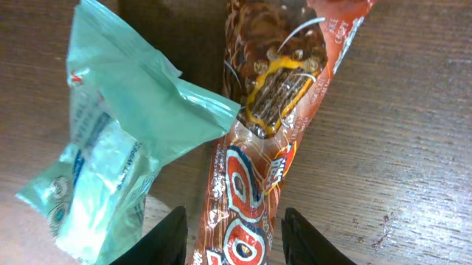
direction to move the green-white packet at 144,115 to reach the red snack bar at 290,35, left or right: right
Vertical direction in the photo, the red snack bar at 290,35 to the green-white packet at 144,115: down.
